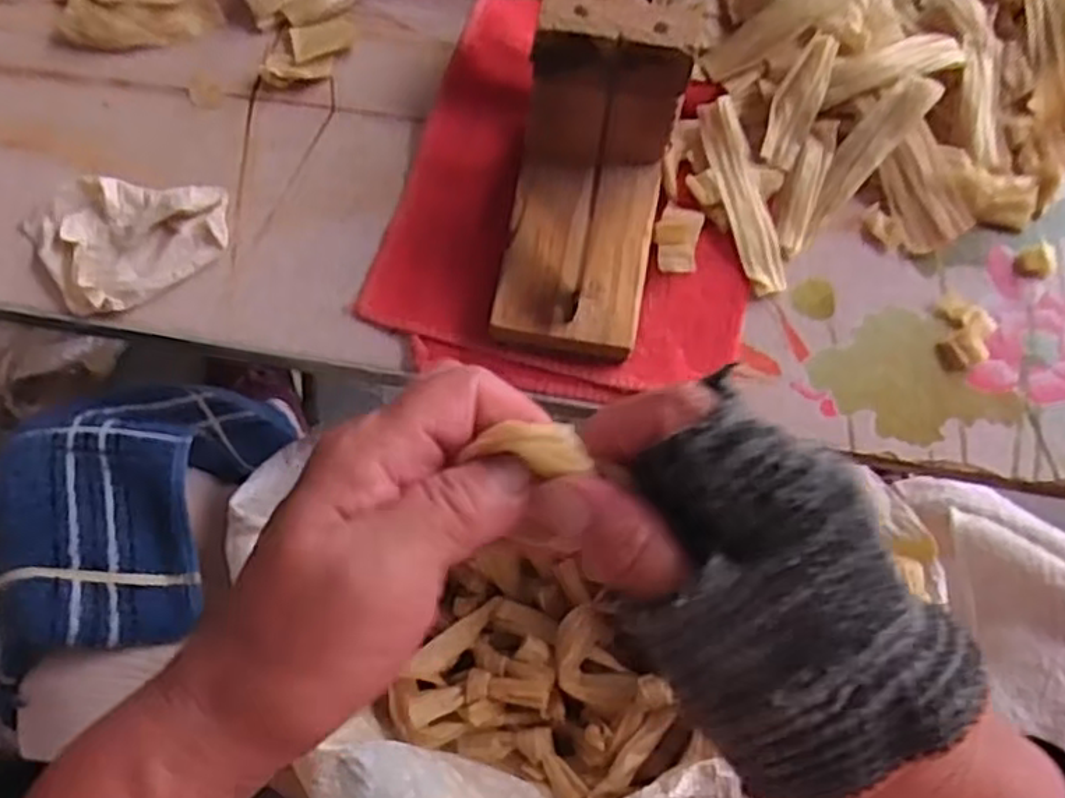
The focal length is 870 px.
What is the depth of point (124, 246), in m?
0.373
